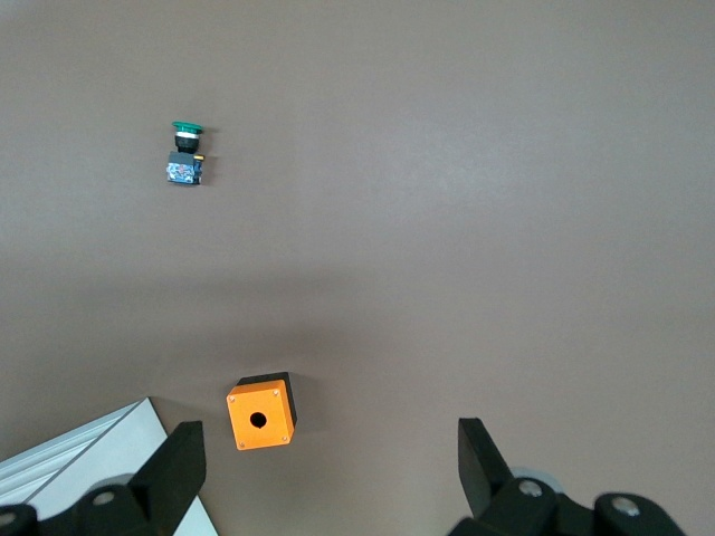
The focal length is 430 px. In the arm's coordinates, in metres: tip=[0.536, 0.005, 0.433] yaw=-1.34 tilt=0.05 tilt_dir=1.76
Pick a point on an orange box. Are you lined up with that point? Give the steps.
Orange box: at (261, 408)
Where the gripper would land: (365, 276)
Gap right in the picture ≈ -0.137 m
Gap up in the picture ≈ -0.165 m
Picture right, in the arm's axes = (cos(yaw), sin(yaw)) = (cos(-1.34), sin(-1.34)) = (0.229, -0.973)
Picture up, in the arm's axes = (-sin(yaw), cos(yaw)) = (0.973, 0.229)
Move = gap right × picture right + gap up × picture up = -0.137 × (0.229, -0.973) + (-0.165) × (0.973, 0.229) = (-0.192, 0.096) m
New position = tip + move = (0.536, 0.005) + (-0.192, 0.096) = (0.344, 0.101) m
Length of the move = √((-0.192)² + 0.096²) = 0.215 m
Lined up (within 0.02 m)? 0.215 ≥ 0.02, so no
